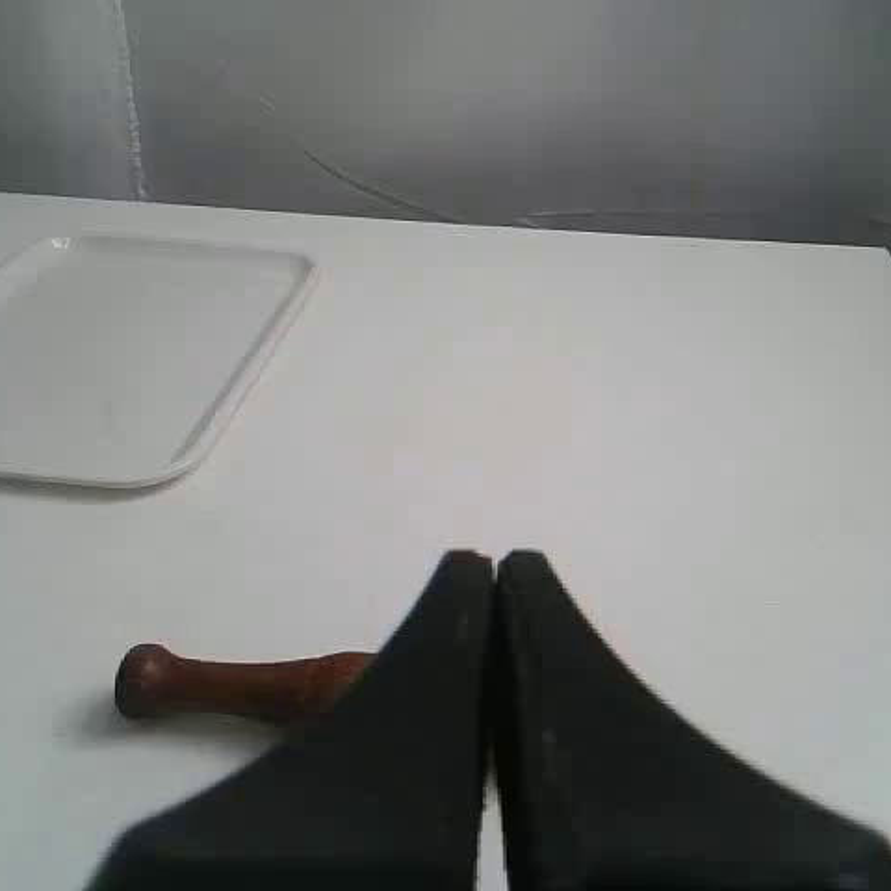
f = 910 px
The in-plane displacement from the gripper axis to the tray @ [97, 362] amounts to 20.9 cm to the left and 8.0 cm down.
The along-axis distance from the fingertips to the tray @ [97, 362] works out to 38.8 cm.
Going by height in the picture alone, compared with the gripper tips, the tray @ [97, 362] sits higher.
